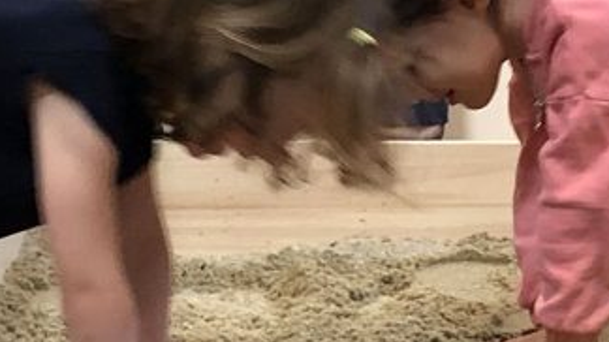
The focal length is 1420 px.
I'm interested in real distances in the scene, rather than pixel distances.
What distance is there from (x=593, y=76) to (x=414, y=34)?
15 centimetres

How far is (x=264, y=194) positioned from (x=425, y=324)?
0.42 m

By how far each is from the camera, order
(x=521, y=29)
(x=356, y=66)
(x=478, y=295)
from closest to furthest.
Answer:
(x=356, y=66)
(x=521, y=29)
(x=478, y=295)

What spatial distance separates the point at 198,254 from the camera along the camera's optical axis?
1781 millimetres

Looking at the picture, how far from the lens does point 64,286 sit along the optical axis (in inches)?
40.7

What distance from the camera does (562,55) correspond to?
1173 millimetres

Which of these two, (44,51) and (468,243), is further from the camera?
(468,243)

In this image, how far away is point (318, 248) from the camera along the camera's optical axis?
1.73 m

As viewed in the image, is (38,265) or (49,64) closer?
(49,64)

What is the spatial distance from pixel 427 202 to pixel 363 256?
165mm

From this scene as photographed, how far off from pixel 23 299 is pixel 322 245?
0.38 meters

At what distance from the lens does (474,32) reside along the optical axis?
118cm

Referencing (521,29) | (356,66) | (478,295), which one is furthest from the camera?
(478,295)

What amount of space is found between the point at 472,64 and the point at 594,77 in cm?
10

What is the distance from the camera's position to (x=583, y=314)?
3.95ft

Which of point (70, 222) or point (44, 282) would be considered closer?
point (70, 222)

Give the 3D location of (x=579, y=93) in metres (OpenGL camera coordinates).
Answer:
(0.23, 0.06, -1.17)

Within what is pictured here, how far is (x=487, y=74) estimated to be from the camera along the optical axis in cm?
120

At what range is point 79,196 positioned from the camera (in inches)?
40.4

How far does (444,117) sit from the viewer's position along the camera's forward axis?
2449 millimetres

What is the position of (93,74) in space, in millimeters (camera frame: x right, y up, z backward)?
(-156, 72, -1068)

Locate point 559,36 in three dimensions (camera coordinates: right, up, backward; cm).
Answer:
(21, 11, -118)

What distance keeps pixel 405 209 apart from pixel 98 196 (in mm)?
831
